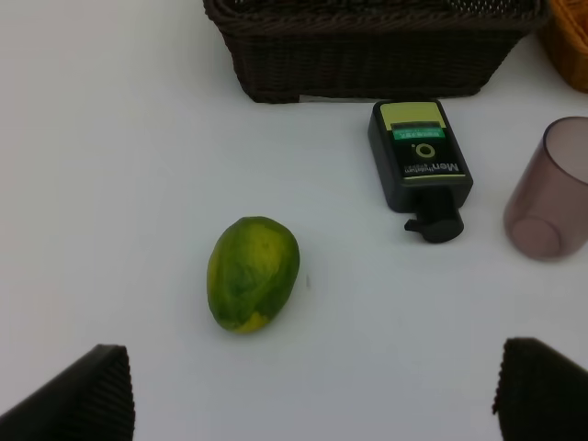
What's the range from the camera to point (100,64) in millimeters?
The picture puts point (100,64) at a depth of 546 millimeters.

Is point (208,235) more in the foreground than point (457,396)?
no

Guess how far point (317,35) is from the lens. (Unit: millimeters)
The distance between the lens and point (317,35) is 458 millimeters.

Tell me the distance from the viewpoint to point (367,130). (Unit: millimeters)
Along the camera's viewing axis, point (367,130) is 522 millimeters out.

